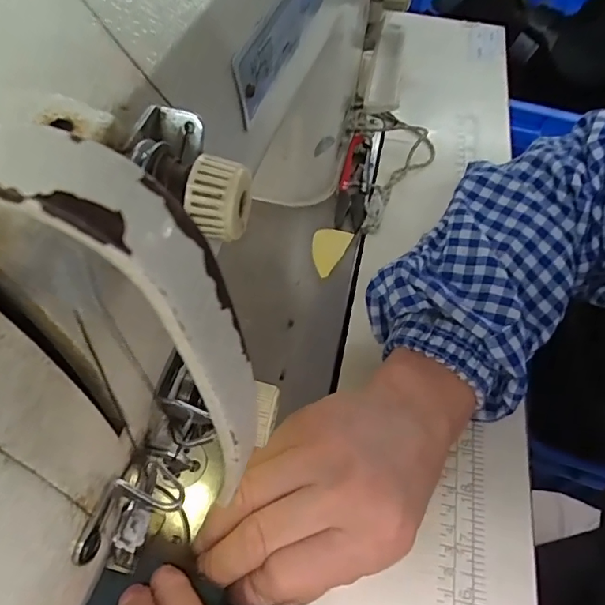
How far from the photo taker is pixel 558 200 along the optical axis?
12.08 inches

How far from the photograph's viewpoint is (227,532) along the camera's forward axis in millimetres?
221

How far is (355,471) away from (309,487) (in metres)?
0.02

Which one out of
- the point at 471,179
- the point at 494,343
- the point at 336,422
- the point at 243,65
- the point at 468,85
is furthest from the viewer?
the point at 468,85

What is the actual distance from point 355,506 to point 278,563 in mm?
38

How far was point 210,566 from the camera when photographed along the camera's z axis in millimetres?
221

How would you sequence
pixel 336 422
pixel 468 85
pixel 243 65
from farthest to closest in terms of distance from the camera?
pixel 468 85
pixel 336 422
pixel 243 65

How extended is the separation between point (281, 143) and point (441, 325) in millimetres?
177

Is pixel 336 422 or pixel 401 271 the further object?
pixel 401 271

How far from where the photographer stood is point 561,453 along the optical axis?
650 mm

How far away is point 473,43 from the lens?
587mm

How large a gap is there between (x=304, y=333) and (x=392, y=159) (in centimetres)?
20.3

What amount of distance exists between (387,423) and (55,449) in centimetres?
16.8

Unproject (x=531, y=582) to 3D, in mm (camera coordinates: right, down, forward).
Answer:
(114, 139, 249)

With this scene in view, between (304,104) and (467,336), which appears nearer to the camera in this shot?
(467,336)

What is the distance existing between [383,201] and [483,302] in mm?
157

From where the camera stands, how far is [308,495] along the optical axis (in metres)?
0.20

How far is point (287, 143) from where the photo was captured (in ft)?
1.18

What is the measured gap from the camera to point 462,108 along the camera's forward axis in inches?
23.43

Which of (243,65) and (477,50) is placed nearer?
(243,65)

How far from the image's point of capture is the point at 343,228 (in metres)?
0.38

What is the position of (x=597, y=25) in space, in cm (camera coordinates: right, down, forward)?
(45.2, -42.4, 76.6)

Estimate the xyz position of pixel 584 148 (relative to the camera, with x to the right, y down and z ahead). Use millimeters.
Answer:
(179, -98, 317)
